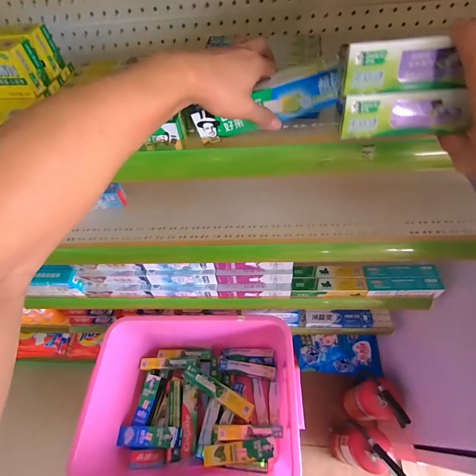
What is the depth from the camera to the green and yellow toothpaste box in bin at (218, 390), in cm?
82.4
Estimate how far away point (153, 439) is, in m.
0.761
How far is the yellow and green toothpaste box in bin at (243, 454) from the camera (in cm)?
74.3
